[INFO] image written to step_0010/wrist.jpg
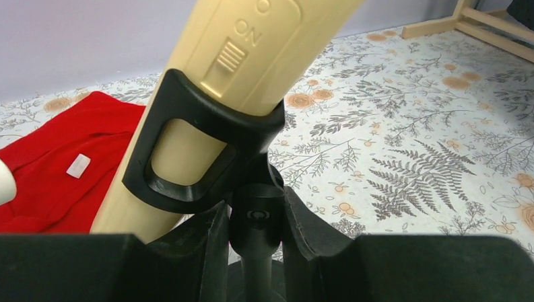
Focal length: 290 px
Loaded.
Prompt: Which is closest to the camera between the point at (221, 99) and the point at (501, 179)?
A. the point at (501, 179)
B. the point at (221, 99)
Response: B

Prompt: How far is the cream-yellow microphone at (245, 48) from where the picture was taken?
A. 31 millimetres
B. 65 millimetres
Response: B

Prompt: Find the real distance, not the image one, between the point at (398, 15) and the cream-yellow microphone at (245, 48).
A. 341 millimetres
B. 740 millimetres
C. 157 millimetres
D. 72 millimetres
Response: B

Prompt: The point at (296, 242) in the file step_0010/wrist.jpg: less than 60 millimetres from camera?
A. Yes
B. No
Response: B

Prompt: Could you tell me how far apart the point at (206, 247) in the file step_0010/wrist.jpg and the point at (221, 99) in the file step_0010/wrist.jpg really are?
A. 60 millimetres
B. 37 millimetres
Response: B

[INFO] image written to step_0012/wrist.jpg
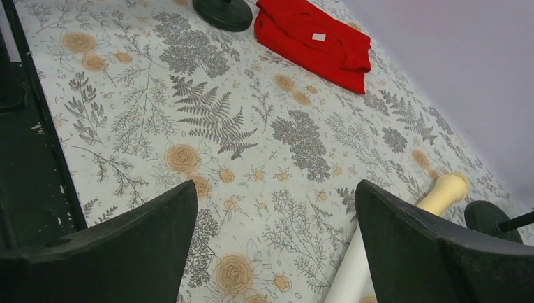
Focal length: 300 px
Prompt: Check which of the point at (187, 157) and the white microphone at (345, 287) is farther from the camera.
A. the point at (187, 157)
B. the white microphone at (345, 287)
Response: A

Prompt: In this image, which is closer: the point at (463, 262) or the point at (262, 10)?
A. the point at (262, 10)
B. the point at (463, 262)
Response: B

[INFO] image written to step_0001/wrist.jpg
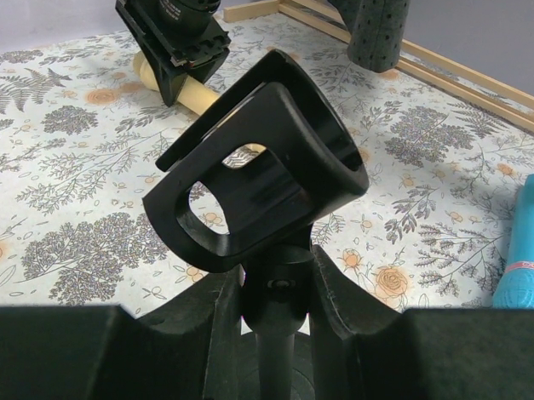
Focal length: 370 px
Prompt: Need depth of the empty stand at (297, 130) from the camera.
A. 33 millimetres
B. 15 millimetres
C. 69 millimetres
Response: C

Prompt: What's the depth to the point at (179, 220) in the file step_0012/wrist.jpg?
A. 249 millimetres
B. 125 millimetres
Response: B

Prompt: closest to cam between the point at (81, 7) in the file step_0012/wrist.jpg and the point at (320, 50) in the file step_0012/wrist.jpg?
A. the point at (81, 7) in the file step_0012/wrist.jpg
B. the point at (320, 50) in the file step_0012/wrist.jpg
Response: A

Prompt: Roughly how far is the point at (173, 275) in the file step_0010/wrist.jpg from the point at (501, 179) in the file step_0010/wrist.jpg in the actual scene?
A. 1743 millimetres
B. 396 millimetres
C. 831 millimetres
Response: B

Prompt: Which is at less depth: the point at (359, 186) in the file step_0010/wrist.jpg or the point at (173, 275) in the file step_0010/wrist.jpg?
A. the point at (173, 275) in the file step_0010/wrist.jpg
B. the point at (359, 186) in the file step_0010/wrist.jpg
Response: A

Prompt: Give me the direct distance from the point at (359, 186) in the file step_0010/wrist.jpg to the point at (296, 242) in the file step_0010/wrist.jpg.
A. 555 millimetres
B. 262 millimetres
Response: B

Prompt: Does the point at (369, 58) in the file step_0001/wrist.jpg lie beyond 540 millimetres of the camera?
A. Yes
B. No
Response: B

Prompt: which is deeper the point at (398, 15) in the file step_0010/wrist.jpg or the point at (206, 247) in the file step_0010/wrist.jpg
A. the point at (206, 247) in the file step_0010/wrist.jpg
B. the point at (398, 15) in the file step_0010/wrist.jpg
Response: B

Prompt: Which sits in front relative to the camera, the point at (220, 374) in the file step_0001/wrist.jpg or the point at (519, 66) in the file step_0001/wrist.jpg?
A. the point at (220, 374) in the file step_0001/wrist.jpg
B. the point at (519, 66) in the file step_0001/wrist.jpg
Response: A

